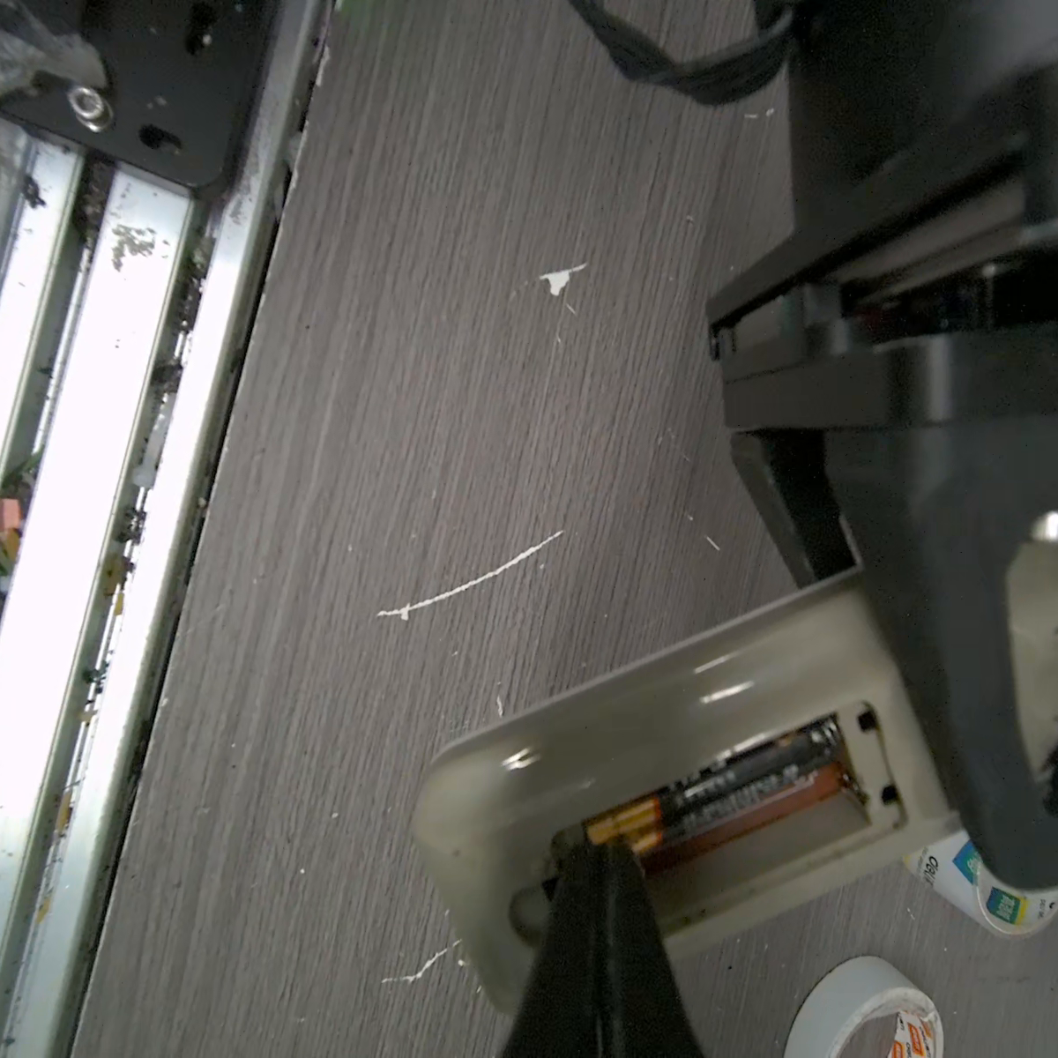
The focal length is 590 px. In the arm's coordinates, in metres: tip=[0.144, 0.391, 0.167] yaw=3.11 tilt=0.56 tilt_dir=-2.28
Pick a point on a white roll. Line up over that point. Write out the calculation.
White roll: pixel (866, 989)
Spot straight below the gripper: (452, 654)
Gap right in the image ~ 0.214 m
Gap up in the image ~ -0.186 m
Image right, in the arm's axes = (cos(yaw), sin(yaw)) = (cos(3.11), sin(3.11)) = (-1.000, 0.032)
Image up, in the arm's axes = (-sin(yaw), cos(yaw)) = (-0.032, -1.000)
Move = gap right * image right + gap up * image up = 0.214 * (-1.000, 0.032) + (-0.186) * (-0.032, -1.000) = (-0.208, 0.193) m
Goal = tip + move = (0.144, 0.391) + (-0.208, 0.193) = (-0.064, 0.584) m
Distance to move = sqrt((-0.208)**2 + 0.193**2) = 0.284 m
Lined up already (within 0.02 m)? 0.284 >= 0.02, so no
